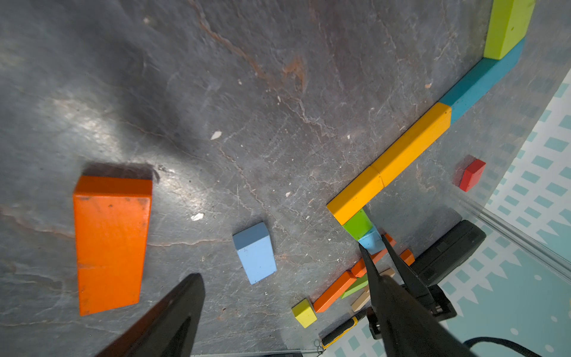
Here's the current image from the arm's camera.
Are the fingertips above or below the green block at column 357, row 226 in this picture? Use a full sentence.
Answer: The fingertips appear below the green block at column 357, row 226 in the picture.
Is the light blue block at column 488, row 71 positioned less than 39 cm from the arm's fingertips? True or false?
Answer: true
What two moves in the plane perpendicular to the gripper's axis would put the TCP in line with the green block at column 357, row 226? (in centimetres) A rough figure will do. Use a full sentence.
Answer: The alignment correction needed for the green block at column 357, row 226 in the gripper's frame is 8 cm to the right and 7 cm down.
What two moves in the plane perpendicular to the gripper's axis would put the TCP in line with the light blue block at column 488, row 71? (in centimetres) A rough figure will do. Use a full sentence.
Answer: To line the gripper up with the light blue block at column 488, row 71 in its own frame, it should move 19 cm to the right and 8 cm up.
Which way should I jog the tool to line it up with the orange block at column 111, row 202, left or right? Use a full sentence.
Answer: To line up with the orange block at column 111, row 202, the gripper must shift left.
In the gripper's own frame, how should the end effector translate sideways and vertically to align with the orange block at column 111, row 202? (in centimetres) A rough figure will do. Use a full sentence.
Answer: The in-plane displacement from the gripper axis to the orange block at column 111, row 202 amounts to 8 cm to the left and 3 cm up.
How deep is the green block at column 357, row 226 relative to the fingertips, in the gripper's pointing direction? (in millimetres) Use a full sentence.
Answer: In the gripper's forward direction, the gap from the tips to the green block at column 357, row 226 measures 124 mm.
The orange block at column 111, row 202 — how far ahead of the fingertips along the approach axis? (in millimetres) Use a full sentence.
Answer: In the gripper's forward direction, the gap from the tips to the orange block at column 111, row 202 measures 16 mm.
